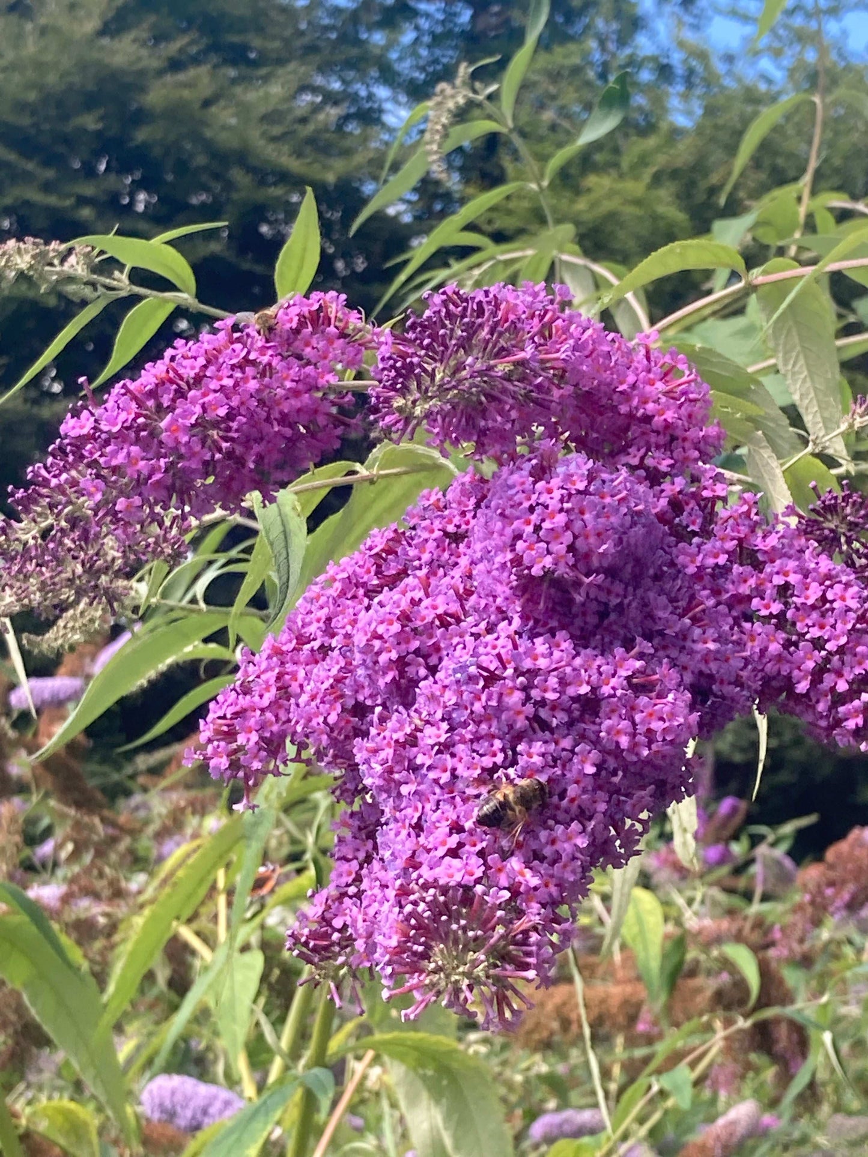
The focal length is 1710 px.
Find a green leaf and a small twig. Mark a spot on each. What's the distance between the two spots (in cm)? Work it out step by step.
Green leaf: pixel (166, 915), depth ≈ 40.6 cm
Small twig: pixel (588, 1043), depth ≈ 43.9 cm
Offset in the image plane ≈ 11.0 cm
Depth offset = 43.9 - 40.6 = 3.3 cm
Straight-line distance = √(offset in the image plane² + depth offset²) = √(11.0² + 3.3²) = 11.5 cm
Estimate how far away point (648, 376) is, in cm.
32.2
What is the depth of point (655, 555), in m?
0.31
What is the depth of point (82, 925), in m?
0.51
